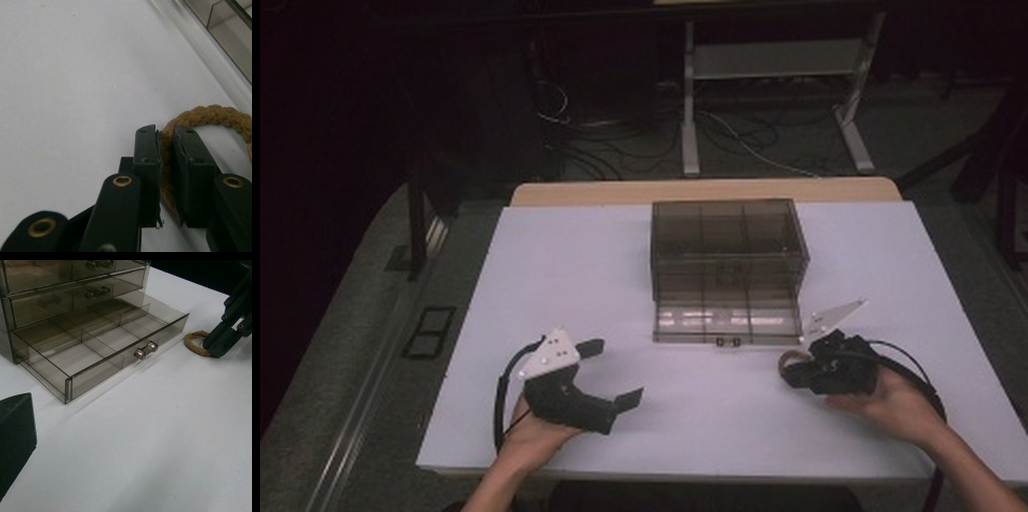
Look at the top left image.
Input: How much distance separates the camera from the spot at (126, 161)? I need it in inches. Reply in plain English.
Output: From the lens, the spot at (126, 161) is about 3.3 in away.
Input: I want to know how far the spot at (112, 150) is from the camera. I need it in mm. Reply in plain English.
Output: Looking through the camera, the spot at (112, 150) is about 115 mm away.
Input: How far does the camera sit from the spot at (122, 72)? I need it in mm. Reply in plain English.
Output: Looking through the camera, the spot at (122, 72) is about 128 mm away.
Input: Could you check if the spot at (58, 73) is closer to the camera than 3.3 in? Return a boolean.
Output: false
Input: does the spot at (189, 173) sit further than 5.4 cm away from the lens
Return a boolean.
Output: true
